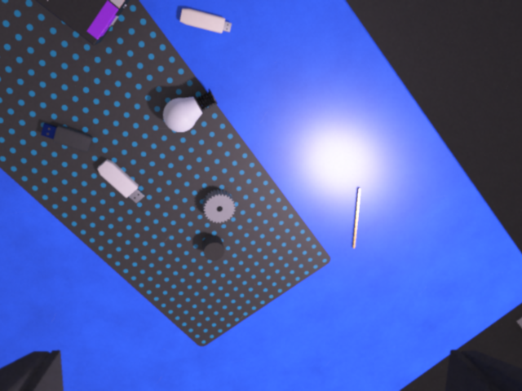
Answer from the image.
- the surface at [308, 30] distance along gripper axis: 31.4 cm
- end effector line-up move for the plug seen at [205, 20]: 2.0 cm left and 14.6 cm up
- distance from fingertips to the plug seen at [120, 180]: 33.3 cm
